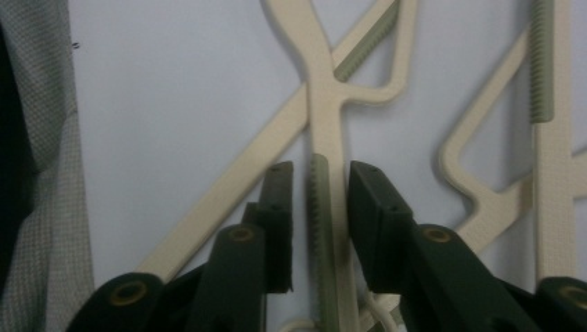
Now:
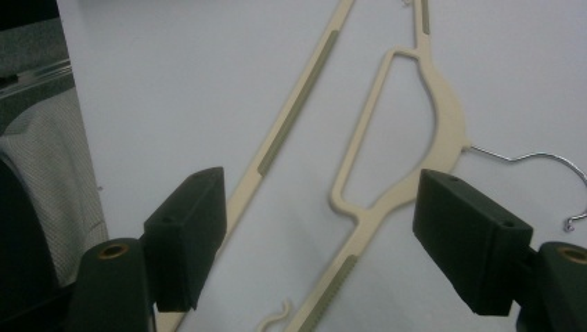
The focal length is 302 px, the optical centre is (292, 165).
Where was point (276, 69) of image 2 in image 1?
out of view
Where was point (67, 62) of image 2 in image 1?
out of view
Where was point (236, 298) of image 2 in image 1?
hidden
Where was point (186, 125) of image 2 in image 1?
out of view
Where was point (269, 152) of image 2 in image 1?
[354, 52]
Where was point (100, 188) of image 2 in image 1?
[75, 45]
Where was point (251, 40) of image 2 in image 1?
out of view
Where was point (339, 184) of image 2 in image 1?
[460, 138]
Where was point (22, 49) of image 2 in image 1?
out of view
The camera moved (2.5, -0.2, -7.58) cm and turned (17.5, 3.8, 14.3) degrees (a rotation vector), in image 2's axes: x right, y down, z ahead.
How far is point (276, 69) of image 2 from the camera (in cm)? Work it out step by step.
In image 1: out of view, so can't triangulate
Depth by eye ~ 24.5 cm
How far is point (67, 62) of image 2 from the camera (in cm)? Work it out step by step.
In image 1: out of view, so can't triangulate
Depth by eye ~ 110.2 cm
